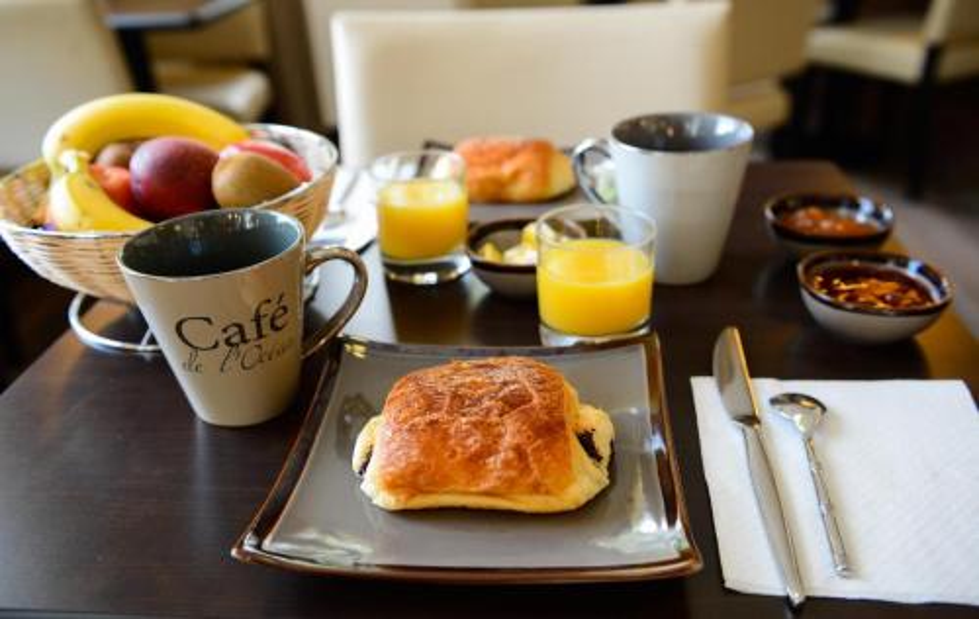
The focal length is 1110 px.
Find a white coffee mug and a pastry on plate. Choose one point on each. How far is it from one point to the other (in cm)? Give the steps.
White coffee mug: pixel (232, 306), depth ≈ 53.2 cm
Pastry on plate: pixel (484, 439), depth ≈ 49.6 cm
Offset across the image ≈ 13.5 cm
Depth offset = 53.2 − 49.6 = 3.6 cm
Straight-line distance = √(offset across the image² + depth offset²) = √(13.5² + 3.6²) = 14.0 cm
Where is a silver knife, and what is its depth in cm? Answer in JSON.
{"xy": [756, 455], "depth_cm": 52.9}
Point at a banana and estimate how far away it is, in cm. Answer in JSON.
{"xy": [136, 124], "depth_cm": 73.9}
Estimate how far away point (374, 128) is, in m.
1.014
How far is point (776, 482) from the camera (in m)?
0.516
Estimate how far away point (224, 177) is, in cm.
63.3
